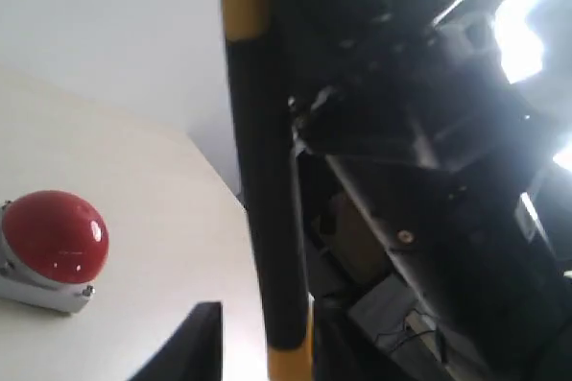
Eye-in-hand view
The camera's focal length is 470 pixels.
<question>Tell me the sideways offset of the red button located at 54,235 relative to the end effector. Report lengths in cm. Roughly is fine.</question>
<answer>17 cm left</answer>
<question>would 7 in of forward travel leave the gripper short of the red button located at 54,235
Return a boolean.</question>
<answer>true</answer>
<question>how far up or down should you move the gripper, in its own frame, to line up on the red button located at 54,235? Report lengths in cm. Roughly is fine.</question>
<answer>8 cm down</answer>
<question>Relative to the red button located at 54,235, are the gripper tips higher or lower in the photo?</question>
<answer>lower</answer>
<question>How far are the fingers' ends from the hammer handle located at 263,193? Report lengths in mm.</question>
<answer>~38 mm</answer>
